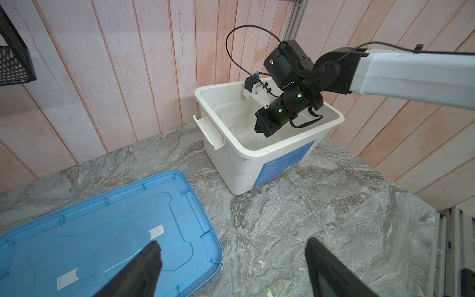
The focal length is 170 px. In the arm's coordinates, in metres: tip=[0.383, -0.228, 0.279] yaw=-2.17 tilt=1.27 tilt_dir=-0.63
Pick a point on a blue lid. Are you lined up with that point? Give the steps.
Blue lid: at (65, 253)
Where the gripper would land, going straight down: below the picture
Gap right in the picture ≈ -0.262 m
Gap up in the picture ≈ 0.067 m
Picture right, in the arm's axes = (cos(yaw), sin(yaw)) = (cos(-2.17), sin(-2.17)) = (-0.564, -0.826)
Picture up, in the arm's axes = (-sin(yaw), cos(yaw)) = (0.826, -0.564)
Move = gap right · picture right + gap up · picture up = -0.262 · (-0.564, -0.826) + 0.067 · (0.826, -0.564) = (0.203, 0.179) m
Target = tip + move = (0.383, -0.228) + (0.203, 0.179) = (0.586, -0.049) m
Distance to move = √(0.203² + 0.179²) = 0.271 m
Lined up (within 0.02 m)? 0.271 ≥ 0.02, so no
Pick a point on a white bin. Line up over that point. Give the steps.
White bin: at (246, 166)
Where the gripper would land, going straight down: below the picture
Gap right in the picture ≈ 0.045 m
Gap up in the picture ≈ 0.177 m
Picture right, in the arm's axes = (cos(yaw), sin(yaw)) = (cos(-2.17), sin(-2.17)) = (-0.564, -0.826)
Picture up, in the arm's axes = (-sin(yaw), cos(yaw)) = (0.826, -0.564)
Move = gap right · picture right + gap up · picture up = 0.045 · (-0.564, -0.826) + 0.177 · (0.826, -0.564) = (0.121, -0.137) m
Target = tip + move = (0.383, -0.228) + (0.121, -0.137) = (0.504, -0.365) m
Distance to move = √(0.121² + (-0.137)²) = 0.183 m
Lined up already (within 0.02 m)? 0.183 ≥ 0.02, so no
